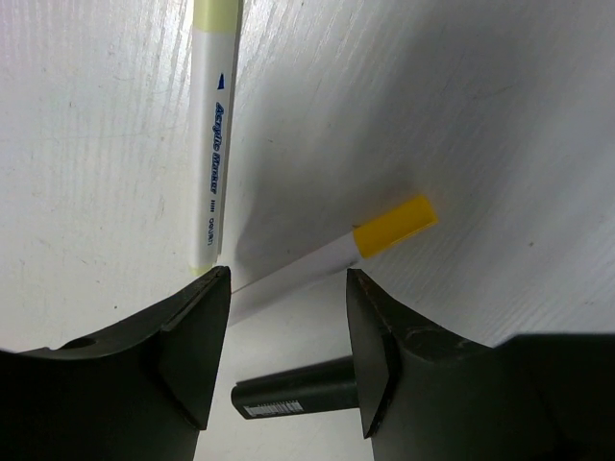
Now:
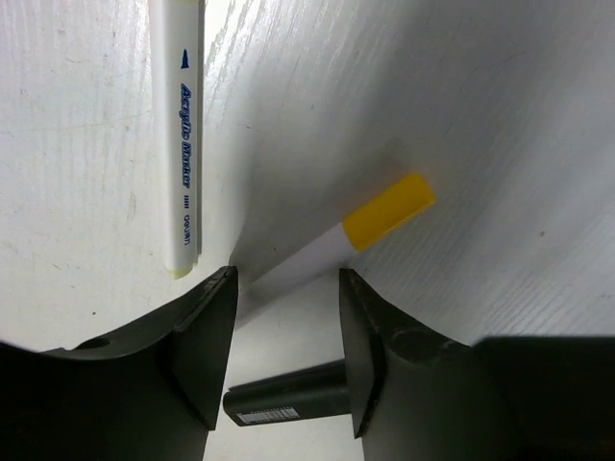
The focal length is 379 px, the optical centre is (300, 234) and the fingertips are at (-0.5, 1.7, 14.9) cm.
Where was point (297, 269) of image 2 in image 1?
[306, 271]
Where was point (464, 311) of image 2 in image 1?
[460, 314]
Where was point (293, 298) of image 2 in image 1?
[299, 297]
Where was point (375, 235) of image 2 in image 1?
[381, 243]
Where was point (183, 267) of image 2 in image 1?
[203, 265]
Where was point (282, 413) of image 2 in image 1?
[288, 407]
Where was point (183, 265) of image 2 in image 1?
[203, 264]
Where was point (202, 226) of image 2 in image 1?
[223, 228]
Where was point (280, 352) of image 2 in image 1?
[287, 349]
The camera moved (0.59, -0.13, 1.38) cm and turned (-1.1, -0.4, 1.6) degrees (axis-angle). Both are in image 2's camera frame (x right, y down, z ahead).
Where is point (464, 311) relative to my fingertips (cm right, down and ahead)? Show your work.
Same point in image 1: (460, 314)
Lens distortion: small
With the camera's turn undone = (460, 314) rotated by (1.1, 0.4, -1.6) degrees = (465, 302)
Disparity in y = 302 - 311 = -9 px, too small to triangulate
Depth ~ 15.5 cm
Right of the camera = (x - centre x) * depth / focal length = (464 - 300) * 15.5 / 379 = 6.7 cm
Down from the camera = (y - centre y) * depth / focal length = (311 - 234) * 15.5 / 379 = 3.1 cm
Offset = (right, down, depth) - fingertips = (6.7, 3.1, 15.5) - (-0.5, 1.7, 14.9) = (7.2, 1.4, 0.6) cm
Would closing now pinch that exact spot? no
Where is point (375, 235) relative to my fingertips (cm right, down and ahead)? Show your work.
Same point in image 1: (381, 243)
Lens distortion: small
With the camera's turn undone = (381, 243) rotated by (1.1, 0.4, -1.6) degrees = (384, 233)
Disparity in x = 384 - 375 = 9 px, too small to triangulate
Depth ~ 13.0 cm
Right of the camera = (x - centre x) * depth / focal length = (375 - 300) * 13.0 / 379 = 2.6 cm
Down from the camera = (y - centre y) * depth / focal length = (235 - 234) * 13.0 / 379 = 0.0 cm
Offset = (right, down, depth) - fingertips = (2.6, 0.0, 13.0) - (-0.5, 1.7, 14.9) = (3.1, -1.7, -1.9) cm
Would closing now pinch that exact spot? no
